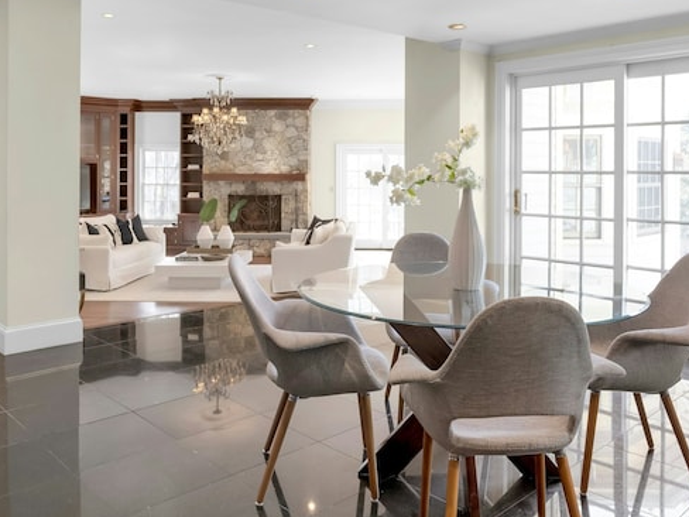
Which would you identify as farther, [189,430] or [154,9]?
[154,9]

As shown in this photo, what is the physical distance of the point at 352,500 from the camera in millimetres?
2344

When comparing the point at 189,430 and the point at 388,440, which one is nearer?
the point at 388,440

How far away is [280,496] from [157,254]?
6646mm

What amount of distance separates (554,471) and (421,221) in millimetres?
3400

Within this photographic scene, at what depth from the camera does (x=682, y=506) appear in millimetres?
2296

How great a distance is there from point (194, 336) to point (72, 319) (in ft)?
2.82

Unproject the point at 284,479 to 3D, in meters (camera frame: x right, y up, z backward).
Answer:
(-0.23, -0.86, -2.52)

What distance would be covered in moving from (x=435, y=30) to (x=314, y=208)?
6.69 metres

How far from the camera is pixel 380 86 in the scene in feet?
31.5

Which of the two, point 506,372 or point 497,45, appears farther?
point 497,45

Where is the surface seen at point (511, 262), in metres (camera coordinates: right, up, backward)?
(1.48, -0.03, -5.56)

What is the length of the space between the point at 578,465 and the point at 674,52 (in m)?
3.20

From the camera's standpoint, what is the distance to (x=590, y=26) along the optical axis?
4.71 meters

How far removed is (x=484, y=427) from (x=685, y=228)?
3.26 m

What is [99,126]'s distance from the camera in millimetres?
11104

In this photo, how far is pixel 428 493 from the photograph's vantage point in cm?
217

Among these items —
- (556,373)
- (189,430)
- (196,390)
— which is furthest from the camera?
(196,390)

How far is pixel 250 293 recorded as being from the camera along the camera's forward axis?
2.43 metres

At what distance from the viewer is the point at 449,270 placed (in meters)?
2.94

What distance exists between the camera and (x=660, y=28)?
4451 millimetres

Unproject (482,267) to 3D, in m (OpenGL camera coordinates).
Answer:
(0.60, -0.04, -2.74)

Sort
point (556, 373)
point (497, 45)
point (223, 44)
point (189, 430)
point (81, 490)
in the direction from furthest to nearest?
1. point (223, 44)
2. point (497, 45)
3. point (189, 430)
4. point (81, 490)
5. point (556, 373)
